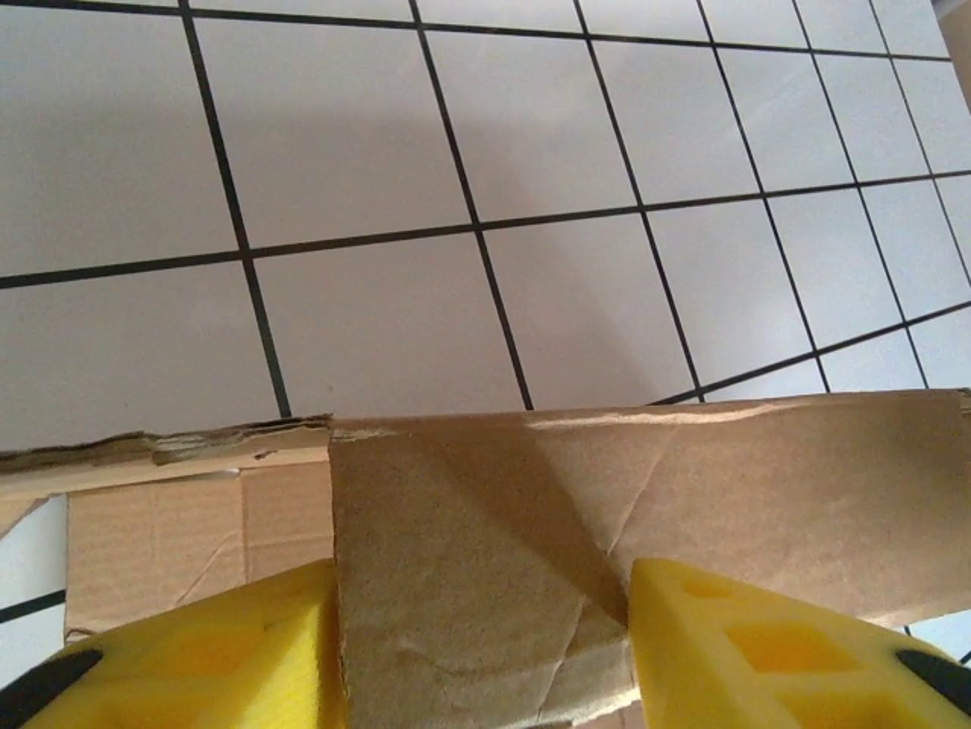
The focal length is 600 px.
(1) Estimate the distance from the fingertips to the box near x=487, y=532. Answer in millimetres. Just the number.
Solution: 16
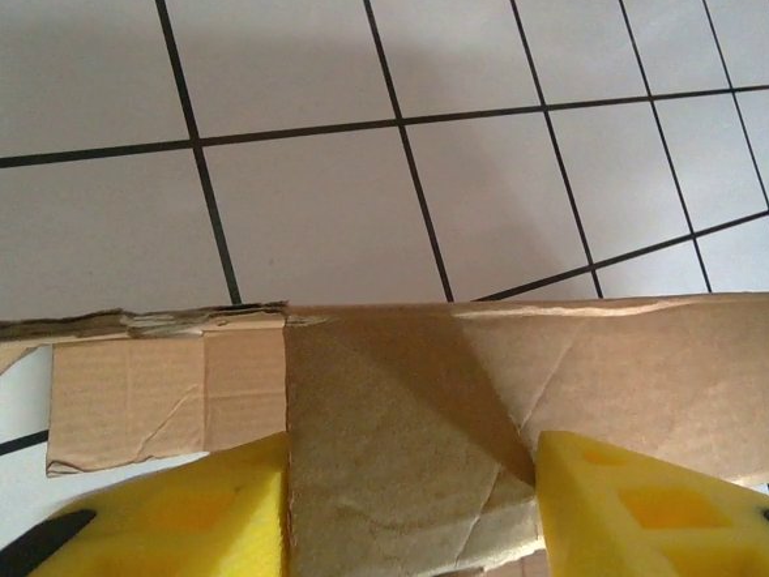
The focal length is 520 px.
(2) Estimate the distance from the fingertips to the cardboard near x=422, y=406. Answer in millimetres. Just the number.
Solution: 16
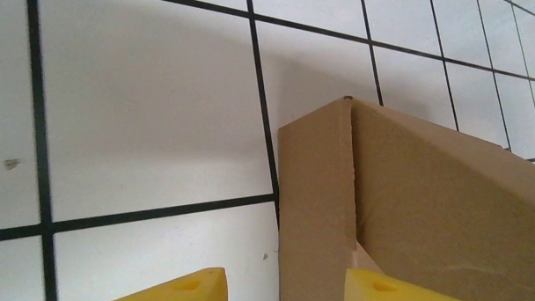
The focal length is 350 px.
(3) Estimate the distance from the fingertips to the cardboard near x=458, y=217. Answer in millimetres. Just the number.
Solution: 60
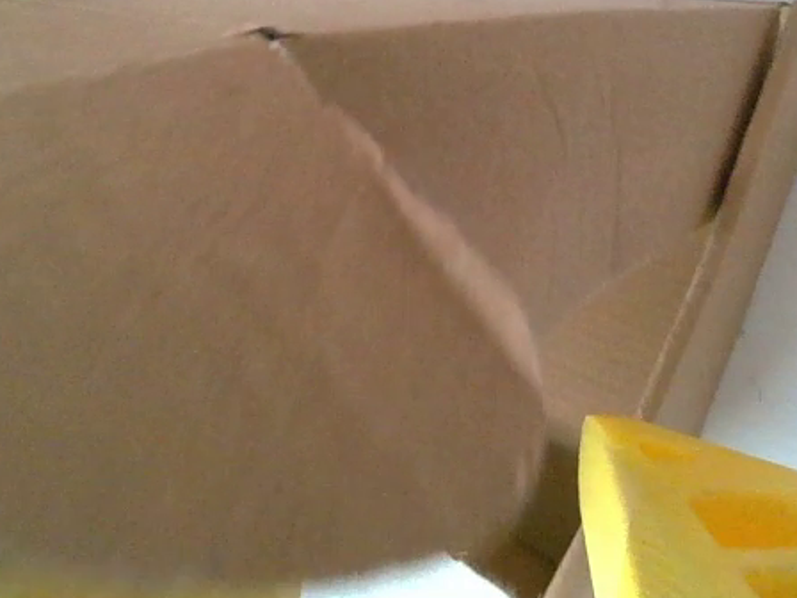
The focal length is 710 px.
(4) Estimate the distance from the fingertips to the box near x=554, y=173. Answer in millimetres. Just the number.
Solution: 43
